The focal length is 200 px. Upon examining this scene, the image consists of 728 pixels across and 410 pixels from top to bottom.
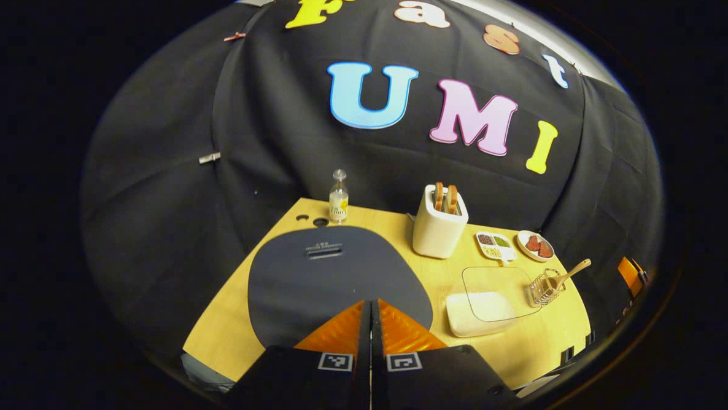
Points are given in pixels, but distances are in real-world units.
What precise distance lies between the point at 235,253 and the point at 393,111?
1.074 meters

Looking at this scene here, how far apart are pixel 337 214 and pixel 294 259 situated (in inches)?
17.09

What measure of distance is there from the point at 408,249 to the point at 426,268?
9.5 cm

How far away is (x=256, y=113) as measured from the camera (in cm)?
64.1

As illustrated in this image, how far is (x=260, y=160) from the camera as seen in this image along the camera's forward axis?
73.8 centimetres

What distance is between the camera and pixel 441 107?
0.622m

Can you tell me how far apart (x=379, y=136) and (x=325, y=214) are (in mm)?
392

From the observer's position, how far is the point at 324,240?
0.270 meters

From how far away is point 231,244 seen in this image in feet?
2.727

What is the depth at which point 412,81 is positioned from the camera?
0.582 meters

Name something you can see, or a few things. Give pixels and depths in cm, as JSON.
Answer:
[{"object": "rice cooker", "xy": [337, 279], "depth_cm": 21.0}]

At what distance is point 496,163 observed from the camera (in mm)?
697

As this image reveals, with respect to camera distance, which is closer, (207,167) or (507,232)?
(207,167)

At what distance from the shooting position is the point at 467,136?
66.2 cm

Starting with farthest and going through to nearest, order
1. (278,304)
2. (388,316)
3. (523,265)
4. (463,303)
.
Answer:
(523,265) → (463,303) → (278,304) → (388,316)

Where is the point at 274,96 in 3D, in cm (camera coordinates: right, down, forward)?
(-36.2, -49.6, 61.0)

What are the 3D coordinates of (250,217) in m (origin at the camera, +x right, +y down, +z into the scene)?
(-0.558, 0.067, 0.849)

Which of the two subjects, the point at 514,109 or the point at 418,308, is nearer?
the point at 418,308
